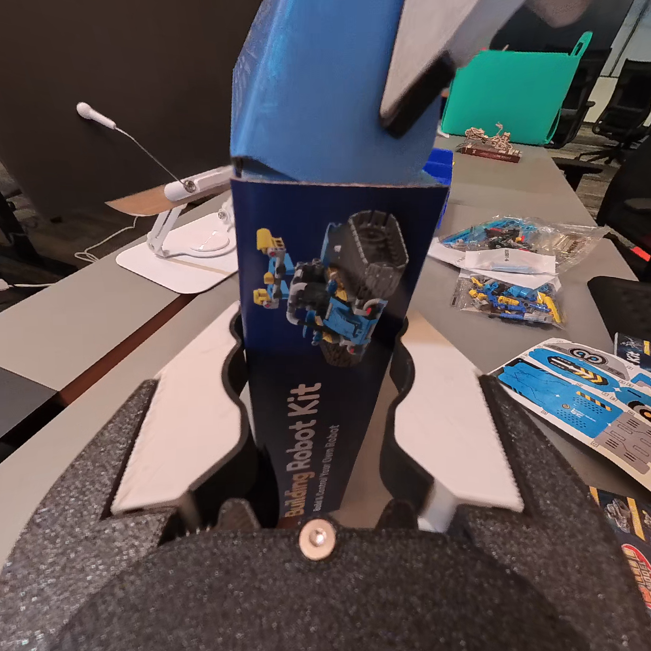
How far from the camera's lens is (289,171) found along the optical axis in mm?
75

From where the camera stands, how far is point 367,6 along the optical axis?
60mm

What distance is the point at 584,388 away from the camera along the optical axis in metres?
0.307

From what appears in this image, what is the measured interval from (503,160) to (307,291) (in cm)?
123.7

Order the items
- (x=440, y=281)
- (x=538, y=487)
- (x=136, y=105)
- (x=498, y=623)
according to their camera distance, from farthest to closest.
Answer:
1. (x=440, y=281)
2. (x=136, y=105)
3. (x=538, y=487)
4. (x=498, y=623)

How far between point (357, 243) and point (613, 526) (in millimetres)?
285

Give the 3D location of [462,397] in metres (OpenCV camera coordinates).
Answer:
(0.036, 0.019, 0.084)

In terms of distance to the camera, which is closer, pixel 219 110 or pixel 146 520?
pixel 146 520

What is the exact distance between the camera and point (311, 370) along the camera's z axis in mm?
119

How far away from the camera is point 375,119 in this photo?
0.072 m

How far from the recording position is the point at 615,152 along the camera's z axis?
3536 millimetres

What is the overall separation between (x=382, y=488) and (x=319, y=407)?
0.146 m

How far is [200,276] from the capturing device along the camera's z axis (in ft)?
1.421

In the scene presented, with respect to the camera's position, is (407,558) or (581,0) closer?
(407,558)

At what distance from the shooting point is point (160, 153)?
30.7 centimetres

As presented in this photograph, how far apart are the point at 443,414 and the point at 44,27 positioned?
0.367 meters

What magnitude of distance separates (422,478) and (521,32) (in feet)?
21.422

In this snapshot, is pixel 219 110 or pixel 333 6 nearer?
pixel 333 6

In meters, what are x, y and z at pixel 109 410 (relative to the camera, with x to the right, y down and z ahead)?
(-0.189, 0.075, 0.274)

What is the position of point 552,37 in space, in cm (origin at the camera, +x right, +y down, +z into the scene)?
(307.7, -388.6, 446.7)

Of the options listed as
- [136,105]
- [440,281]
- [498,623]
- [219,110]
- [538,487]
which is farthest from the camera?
[440,281]

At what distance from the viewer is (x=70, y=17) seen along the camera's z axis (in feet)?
0.806

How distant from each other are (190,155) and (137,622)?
38.0 cm
